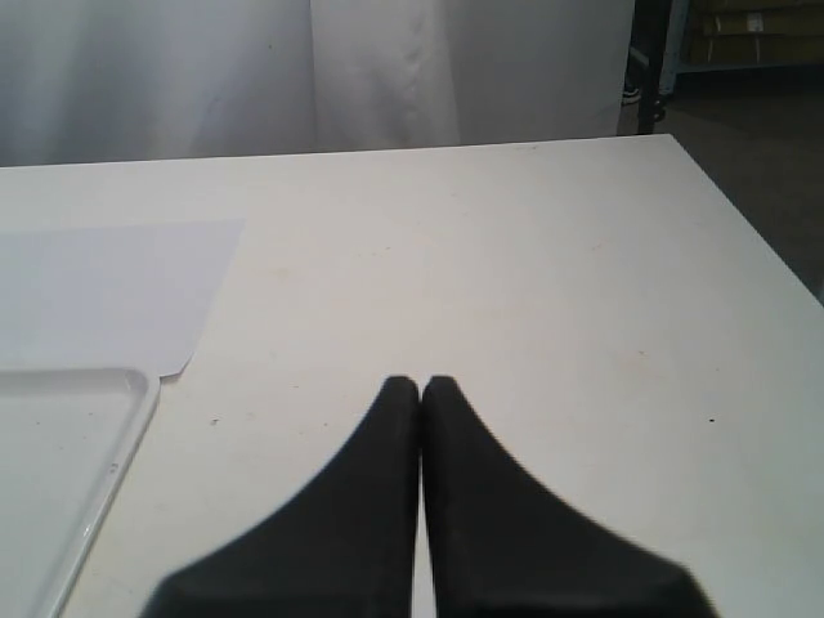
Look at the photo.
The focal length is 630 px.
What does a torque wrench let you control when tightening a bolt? How much turning force is applied.
how much further forward from the jaw tips to the point at pixel [110, 294]
Use a full sentence. The point at pixel [110, 294] lies ahead of the gripper tips, along the gripper axis, by 34.6 cm.
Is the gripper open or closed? The gripper looks closed or almost closed, with its two fingers side by side.
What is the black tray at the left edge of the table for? The tray-like object is white, not black; its use isn't clear.
Sideways, where's the point at pixel [110, 294] compared to the fingertips? Use a full sentence. Taken left-right from the claw, the point at pixel [110, 294] is located 22.2 cm to the left.
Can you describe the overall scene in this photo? The camera looks out over a pale, mostly bare tabletop with a few tiny specks on it. A white tray-like object with a raised rim and a flat pale panel sit on the left, and two dark gripper fingers reach in from the bottom. Behind the table are a greyish translucent-looking screen and, at the top right, a darker area with what look like shelves.
